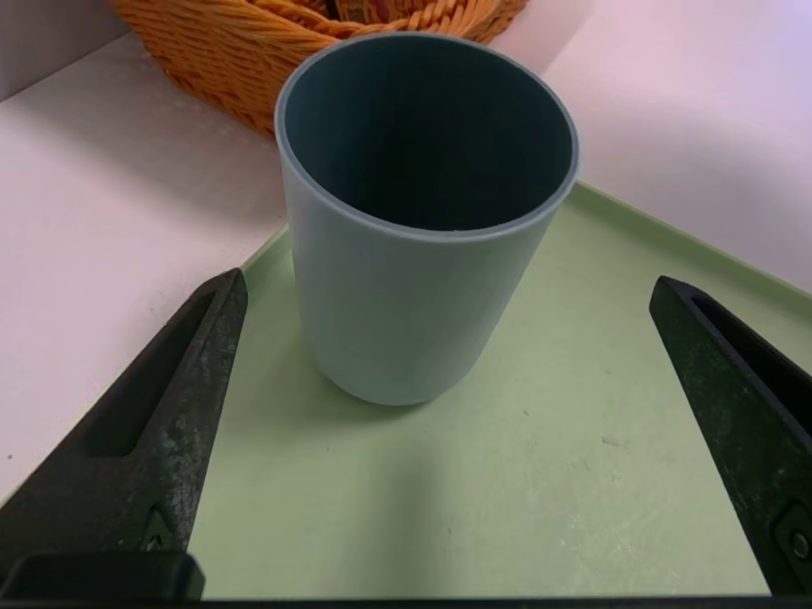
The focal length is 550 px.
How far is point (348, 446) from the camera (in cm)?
19.2
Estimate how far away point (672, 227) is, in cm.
25.6
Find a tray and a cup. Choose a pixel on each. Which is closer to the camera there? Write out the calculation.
Tray: pixel (529, 487), depth ≈ 18.9 cm
Cup: pixel (427, 132), depth ≈ 16.5 cm
Compare the depths: 16.5 < 18.9
Answer: cup
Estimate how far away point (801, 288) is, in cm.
25.6
